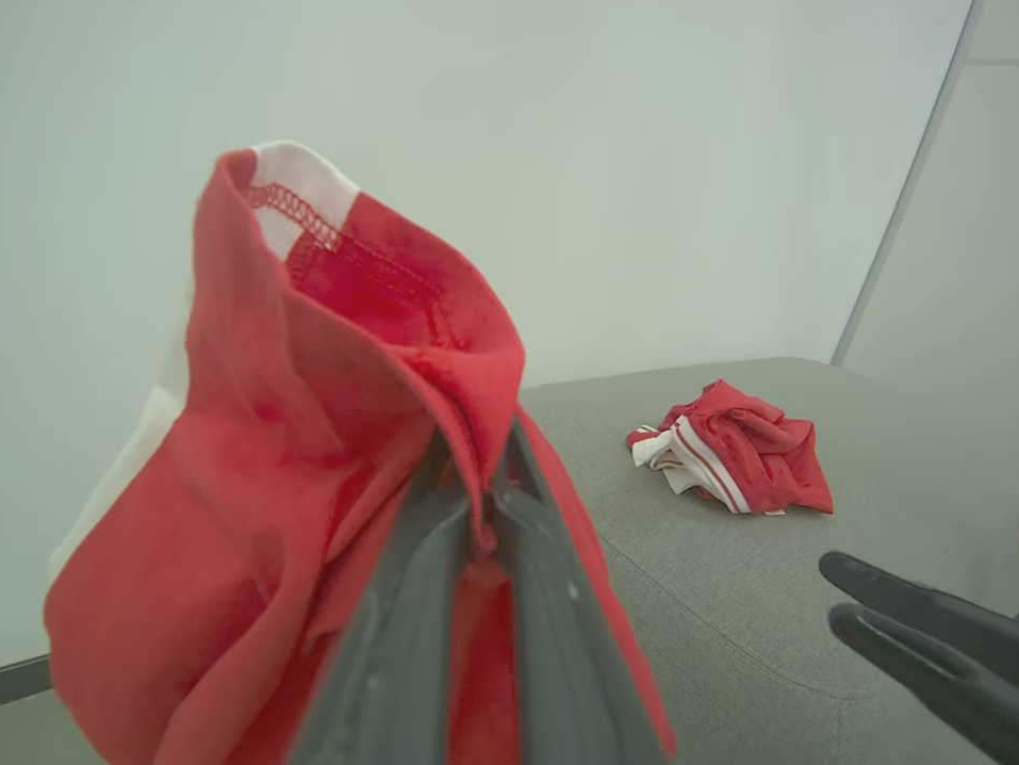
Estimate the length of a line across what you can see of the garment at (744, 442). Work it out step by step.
Physical span ~ 9.9 cm
Opposite edges: (717, 499), (764, 402)
Apparent span = sqrt((764 - 717)**2 + (499 - 402)**2) = 108 px
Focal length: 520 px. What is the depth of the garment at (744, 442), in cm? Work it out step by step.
Distance from the camera = focal length * physical span / apparent span = 520 * 9.9 / 108 = 47.7 cm
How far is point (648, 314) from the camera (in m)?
0.95
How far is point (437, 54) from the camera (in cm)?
55.2
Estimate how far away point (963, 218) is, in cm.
102.7
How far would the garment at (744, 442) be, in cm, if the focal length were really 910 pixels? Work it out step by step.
Distance from the camera = focal length * physical span / apparent span = 910 * 9.9 / 108 = 83.4 cm
